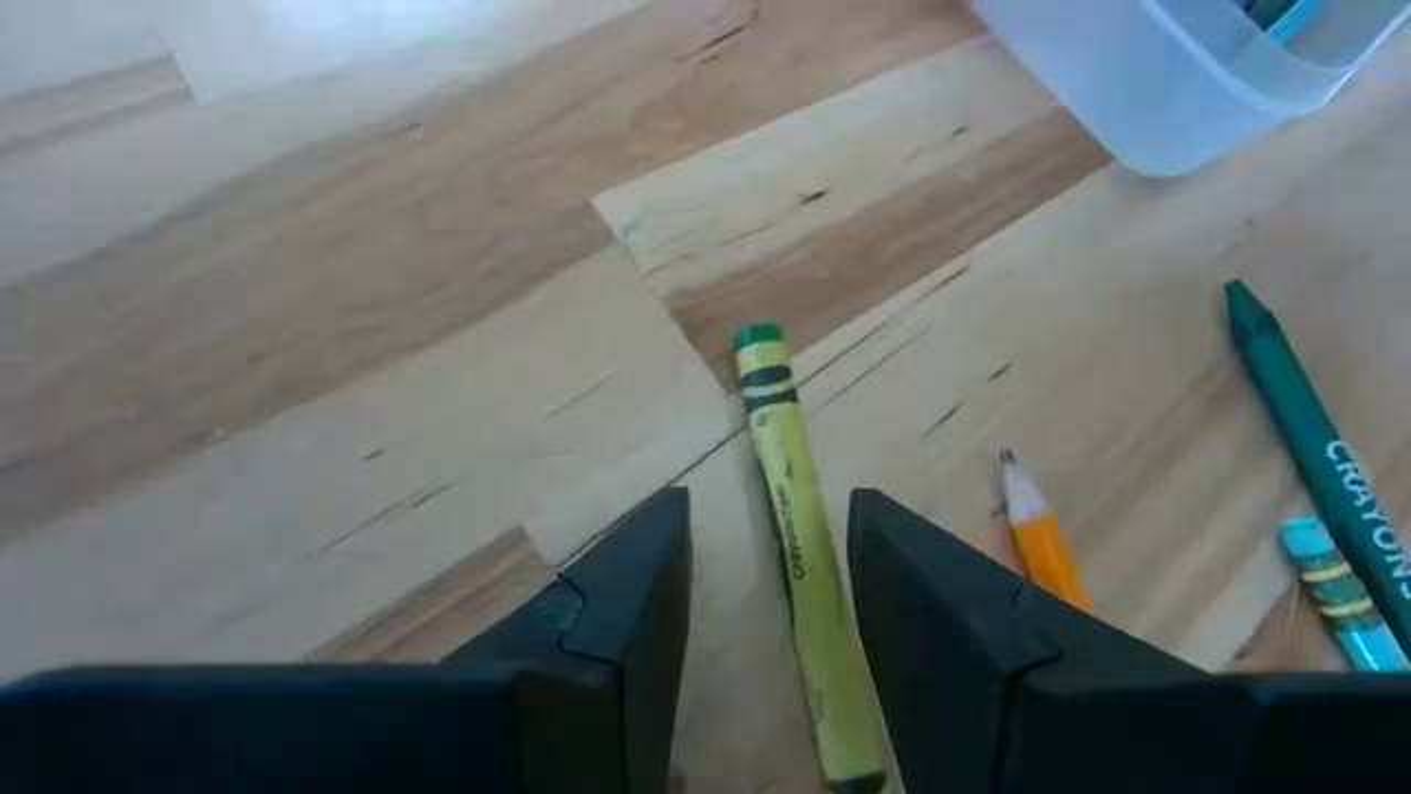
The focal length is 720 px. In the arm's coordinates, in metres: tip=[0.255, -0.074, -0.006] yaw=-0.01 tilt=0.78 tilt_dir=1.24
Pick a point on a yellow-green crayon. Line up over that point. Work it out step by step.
Yellow-green crayon: at (794, 554)
Where the gripper would land: (777, 528)
Error right in the image ~ -0.001 m
Error up in the image ~ -0.005 m
Image right, in the arm's axes = (cos(yaw), sin(yaw)) = (cos(-0.01), sin(-0.01)) = (1.000, -0.010)
Image up, in the arm's axes = (-sin(yaw), cos(yaw)) = (0.010, 1.000)
Move = error right * image right + error up * image up = -0.001 * (1.000, -0.010) + (-0.005) * (0.010, 1.000) = (-0.001, -0.005) m
Target = tip + move = (0.255, -0.074) + (-0.001, -0.005) = (0.254, -0.079) m
Length of the move = sqrt((-0.001)**2 + (-0.005)**2) = 0.005 m
Lined up before the move (within 0.02 m)? 0.005 < 0.02, so yes
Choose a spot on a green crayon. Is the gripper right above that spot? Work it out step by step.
Green crayon: at (1301, 420)
Where the gripper would land: (777, 528)
Error right in the image ~ 0.097 m
Error up in the image ~ 0.022 m
Image right, in the arm's axes = (cos(yaw), sin(yaw)) = (cos(-0.01), sin(-0.01)) = (1.000, -0.010)
Image up, in the arm's axes = (-sin(yaw), cos(yaw)) = (0.010, 1.000)
Move = error right * image right + error up * image up = 0.097 * (1.000, -0.010) + 0.022 * (0.010, 1.000) = (0.097, 0.021) m
Target = tip + move = (0.255, -0.074) + (0.097, 0.021) = (0.352, -0.053) m
Length of the move = sqrt(0.097**2 + 0.021**2) = 0.099 m
Lined up (within 0.02 m)? 0.099 >= 0.02, so no
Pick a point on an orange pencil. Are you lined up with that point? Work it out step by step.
Orange pencil: at (1037, 543)
Where the gripper would land: (777, 528)
Error right in the image ~ 0.040 m
Error up in the image ~ -0.002 m
Image right, in the arm's axes = (cos(yaw), sin(yaw)) = (cos(-0.01), sin(-0.01)) = (1.000, -0.010)
Image up, in the arm's axes = (-sin(yaw), cos(yaw)) = (0.010, 1.000)
Move = error right * image right + error up * image up = 0.040 * (1.000, -0.010) + (-0.002) * (0.010, 1.000) = (0.040, -0.002) m
Target = tip + move = (0.255, -0.074) + (0.040, -0.002) = (0.295, -0.076) m
Length of the move = sqrt(0.040**2 + (-0.002)**2) = 0.040 m
Lined up (within 0.02 m)? 0.040 >= 0.02, so no
